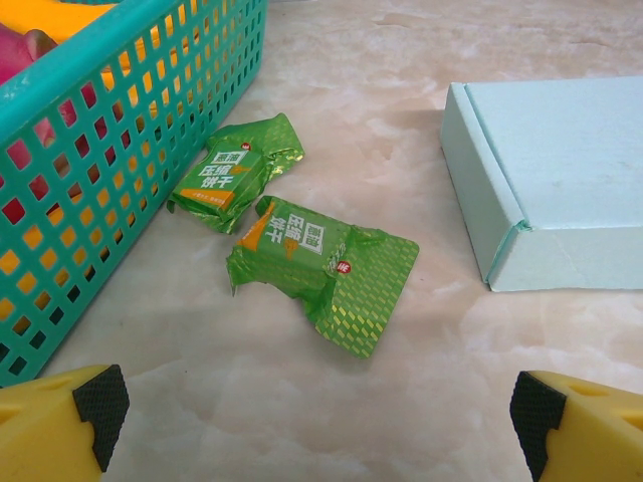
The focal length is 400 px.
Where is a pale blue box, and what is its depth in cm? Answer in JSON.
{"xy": [544, 156], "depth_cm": 16.8}
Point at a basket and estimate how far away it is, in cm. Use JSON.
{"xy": [168, 65], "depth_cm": 17.1}
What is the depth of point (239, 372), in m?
0.158
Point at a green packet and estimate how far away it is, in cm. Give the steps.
Location: (347, 270)
Opposite edges: (250, 229), (395, 304)
Apparent size = sqrt((395 - 250)**2 + (304 - 229)**2) = 163 px
Actual size ~ 7.1 cm
Distance from the camera = focal length * actual size / apparent size = 400 * 7.1 / 163 = 17.4 cm
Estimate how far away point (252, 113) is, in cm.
26.9
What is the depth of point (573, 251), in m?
0.154
